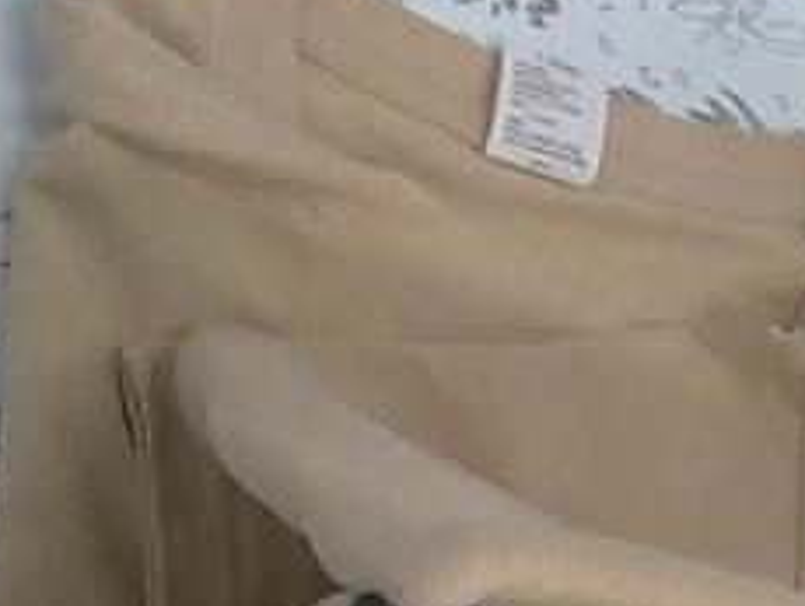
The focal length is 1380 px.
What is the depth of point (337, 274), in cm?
32.3
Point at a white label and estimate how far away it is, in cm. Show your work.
Location: (547, 120)
Edge pixels: (539, 177), (558, 60)
Apparent size = √((558 − 539)² + (177 − 60)²) = 119 px
Real size ≈ 3.1 cm
Depth = focal length × real size ÷ apparent size = 1380 × 3.1 ÷ 119 = 35.9 cm
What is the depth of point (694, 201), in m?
0.369
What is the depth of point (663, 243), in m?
0.364
